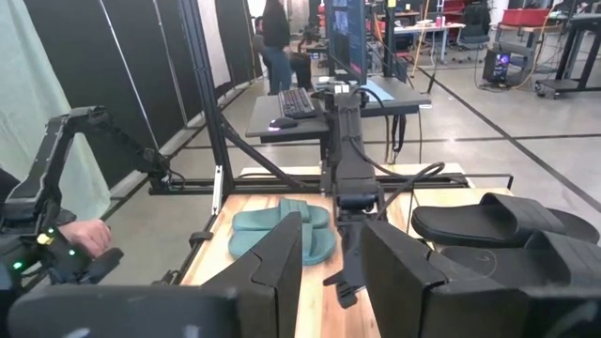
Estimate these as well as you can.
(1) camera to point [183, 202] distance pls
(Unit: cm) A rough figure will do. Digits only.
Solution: 265
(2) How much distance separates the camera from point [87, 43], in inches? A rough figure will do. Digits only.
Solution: 102
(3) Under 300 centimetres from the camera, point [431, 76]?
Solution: No.
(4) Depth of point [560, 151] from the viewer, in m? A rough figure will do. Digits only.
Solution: 2.78
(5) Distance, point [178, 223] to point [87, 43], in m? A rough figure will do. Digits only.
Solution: 1.77
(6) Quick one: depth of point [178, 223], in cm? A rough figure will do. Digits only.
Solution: 237
